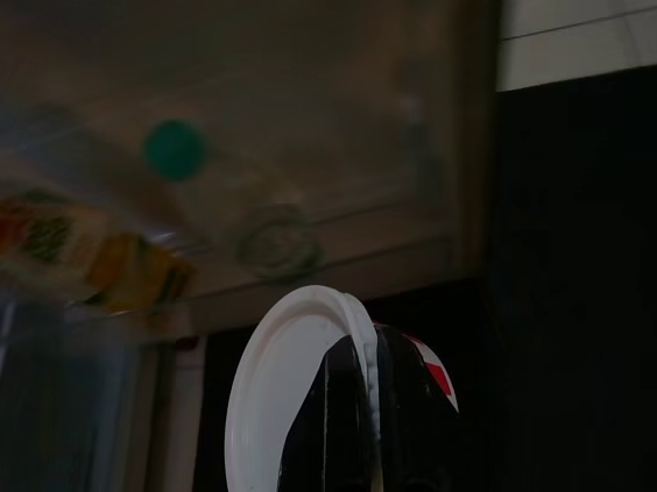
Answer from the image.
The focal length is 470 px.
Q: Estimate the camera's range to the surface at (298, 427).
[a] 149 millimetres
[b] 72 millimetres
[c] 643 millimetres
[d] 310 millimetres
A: [b] 72 millimetres
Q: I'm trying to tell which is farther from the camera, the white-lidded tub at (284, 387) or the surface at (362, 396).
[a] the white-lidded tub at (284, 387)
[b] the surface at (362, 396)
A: [a] the white-lidded tub at (284, 387)
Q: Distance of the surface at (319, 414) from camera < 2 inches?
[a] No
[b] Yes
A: [a] No
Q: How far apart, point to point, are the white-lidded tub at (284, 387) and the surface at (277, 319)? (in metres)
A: 0.022 metres
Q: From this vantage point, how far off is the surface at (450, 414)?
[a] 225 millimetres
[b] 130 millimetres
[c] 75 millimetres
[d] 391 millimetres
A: [c] 75 millimetres
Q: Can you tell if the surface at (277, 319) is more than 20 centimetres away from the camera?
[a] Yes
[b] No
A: [b] No
